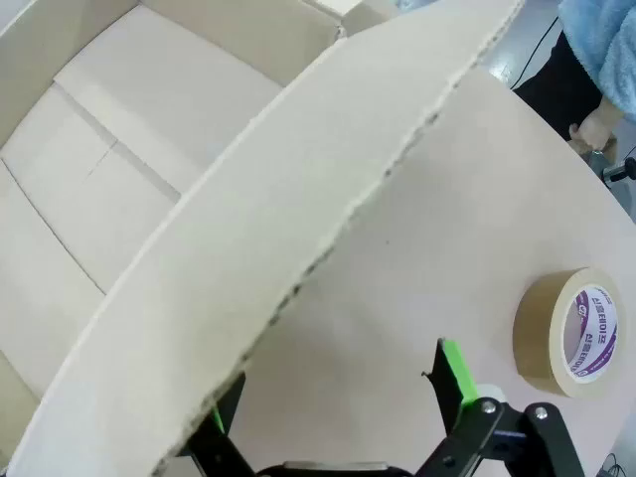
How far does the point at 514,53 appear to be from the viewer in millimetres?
1451

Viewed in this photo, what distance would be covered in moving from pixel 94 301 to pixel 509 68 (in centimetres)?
188.2

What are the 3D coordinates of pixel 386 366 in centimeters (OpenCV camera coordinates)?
(5.1, 8.9, 25.2)

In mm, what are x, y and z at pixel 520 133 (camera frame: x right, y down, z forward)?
(201, -113, 300)

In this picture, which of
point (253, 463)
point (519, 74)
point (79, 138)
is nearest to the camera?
point (253, 463)

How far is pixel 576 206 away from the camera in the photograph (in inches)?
11.59

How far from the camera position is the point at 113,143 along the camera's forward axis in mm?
257

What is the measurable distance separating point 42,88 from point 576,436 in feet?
2.12

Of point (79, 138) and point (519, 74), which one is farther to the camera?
point (519, 74)

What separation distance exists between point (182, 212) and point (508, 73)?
1.81m

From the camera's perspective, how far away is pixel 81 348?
138 millimetres

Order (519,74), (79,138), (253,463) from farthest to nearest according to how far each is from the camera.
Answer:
(519,74) > (79,138) > (253,463)

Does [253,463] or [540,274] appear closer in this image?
[253,463]

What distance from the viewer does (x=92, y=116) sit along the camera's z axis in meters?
0.26

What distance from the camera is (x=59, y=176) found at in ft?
0.81

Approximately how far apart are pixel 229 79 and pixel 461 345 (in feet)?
0.97

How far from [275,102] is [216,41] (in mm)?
171

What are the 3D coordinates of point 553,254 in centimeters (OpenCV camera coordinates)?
(22.1, 0.7, 28.2)

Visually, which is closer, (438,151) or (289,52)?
(289,52)

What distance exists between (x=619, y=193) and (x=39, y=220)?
1.44 meters

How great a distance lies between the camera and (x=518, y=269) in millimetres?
276

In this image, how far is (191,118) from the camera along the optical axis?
266mm

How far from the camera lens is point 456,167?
28.6 cm
